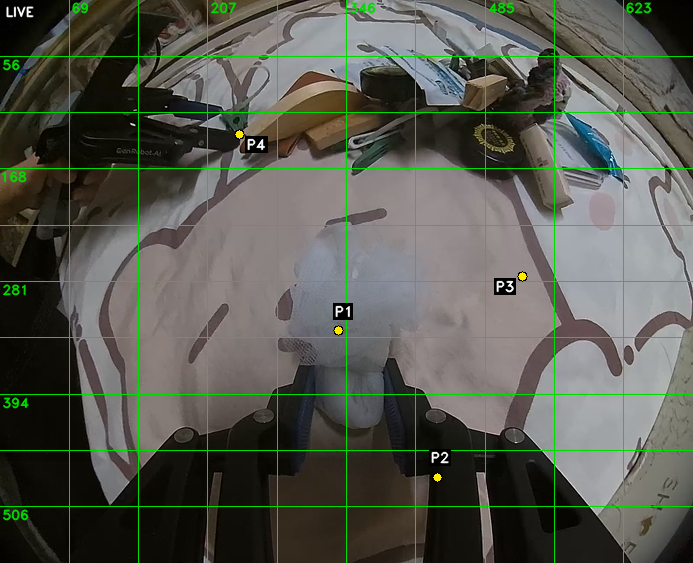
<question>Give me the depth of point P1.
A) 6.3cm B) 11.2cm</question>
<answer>B) 11.2cm</answer>
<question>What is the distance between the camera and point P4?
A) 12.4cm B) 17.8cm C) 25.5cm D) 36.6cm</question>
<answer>B) 17.8cm</answer>
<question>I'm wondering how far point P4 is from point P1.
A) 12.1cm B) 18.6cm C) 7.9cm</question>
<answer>B) 18.6cm</answer>
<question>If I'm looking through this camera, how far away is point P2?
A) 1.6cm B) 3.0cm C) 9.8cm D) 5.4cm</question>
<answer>D) 5.4cm</answer>
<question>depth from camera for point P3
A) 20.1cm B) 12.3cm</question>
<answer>B) 12.3cm</answer>
